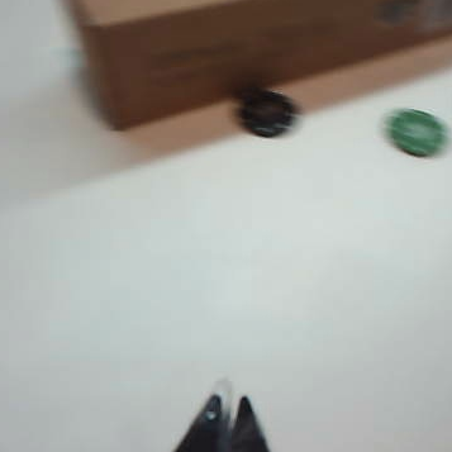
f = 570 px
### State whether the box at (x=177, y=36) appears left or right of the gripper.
left

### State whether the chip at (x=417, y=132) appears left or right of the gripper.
right

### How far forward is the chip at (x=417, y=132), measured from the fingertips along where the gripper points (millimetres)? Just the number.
259

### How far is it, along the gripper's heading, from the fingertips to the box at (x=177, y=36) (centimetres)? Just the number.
23.8

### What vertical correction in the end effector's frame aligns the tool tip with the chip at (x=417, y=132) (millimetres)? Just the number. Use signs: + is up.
-59

